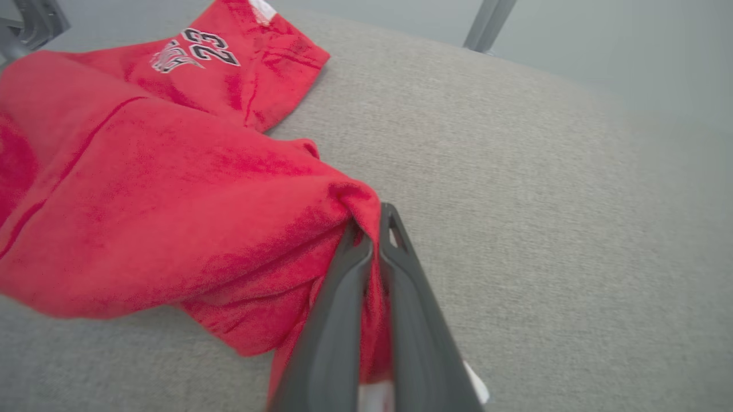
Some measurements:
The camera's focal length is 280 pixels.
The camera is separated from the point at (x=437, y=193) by 8 in.
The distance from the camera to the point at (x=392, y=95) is 10 in.
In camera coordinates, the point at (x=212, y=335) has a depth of 5 in.
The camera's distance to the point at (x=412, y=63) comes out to 11 in.
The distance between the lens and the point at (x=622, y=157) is 10 in.
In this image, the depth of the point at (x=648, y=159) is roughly 11 in.
